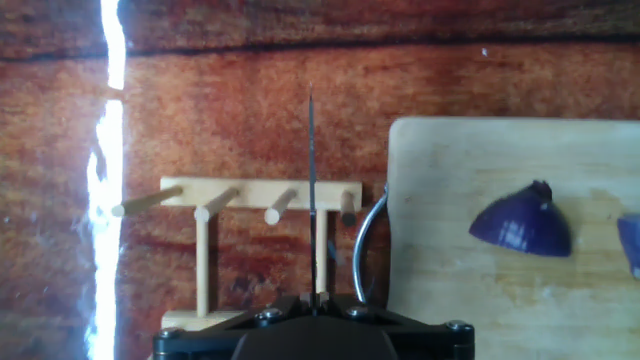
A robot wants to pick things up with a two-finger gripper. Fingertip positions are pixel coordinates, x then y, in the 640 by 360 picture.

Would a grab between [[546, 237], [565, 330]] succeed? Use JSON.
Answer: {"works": false, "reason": "finger_hits_object"}

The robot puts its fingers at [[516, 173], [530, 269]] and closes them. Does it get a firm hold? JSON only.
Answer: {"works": true}

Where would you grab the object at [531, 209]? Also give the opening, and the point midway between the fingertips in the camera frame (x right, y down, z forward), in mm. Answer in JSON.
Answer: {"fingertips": [[480, 189], [572, 267]], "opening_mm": 89, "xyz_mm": [150, 39, 335]}

